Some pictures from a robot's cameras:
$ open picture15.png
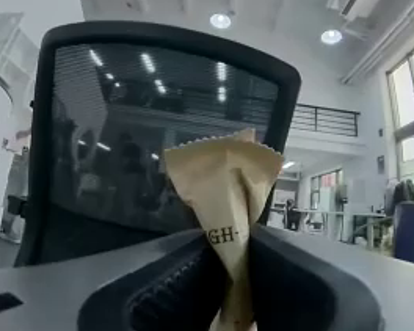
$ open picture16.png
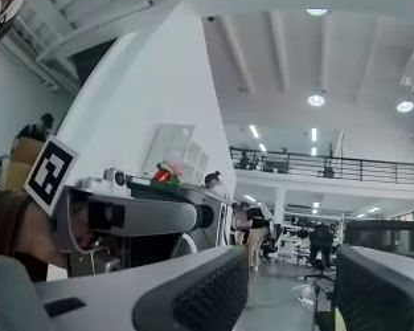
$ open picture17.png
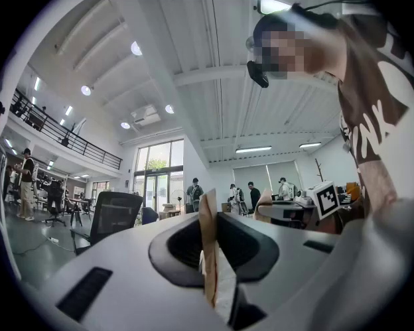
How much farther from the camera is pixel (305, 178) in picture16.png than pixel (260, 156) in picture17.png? 1.42 meters.
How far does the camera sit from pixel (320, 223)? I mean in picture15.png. 5.84 meters.
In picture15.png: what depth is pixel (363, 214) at 4.78 meters.
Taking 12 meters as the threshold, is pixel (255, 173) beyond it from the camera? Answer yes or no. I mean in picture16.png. No.
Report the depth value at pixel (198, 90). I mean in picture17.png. 1.45 meters.
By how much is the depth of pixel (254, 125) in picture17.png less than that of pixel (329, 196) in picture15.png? 3.51 meters.
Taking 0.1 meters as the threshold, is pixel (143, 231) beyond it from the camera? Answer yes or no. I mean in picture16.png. Yes.
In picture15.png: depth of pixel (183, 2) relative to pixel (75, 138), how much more 5.06 meters.
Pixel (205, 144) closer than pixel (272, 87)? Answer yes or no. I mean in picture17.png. No.
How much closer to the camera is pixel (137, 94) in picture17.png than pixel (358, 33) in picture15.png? 0.78 meters.
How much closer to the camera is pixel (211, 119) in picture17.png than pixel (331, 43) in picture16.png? 1.96 meters.
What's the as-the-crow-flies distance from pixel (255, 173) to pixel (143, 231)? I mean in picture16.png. 7.01 meters.
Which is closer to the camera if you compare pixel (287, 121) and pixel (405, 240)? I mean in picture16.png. Pixel (405, 240).
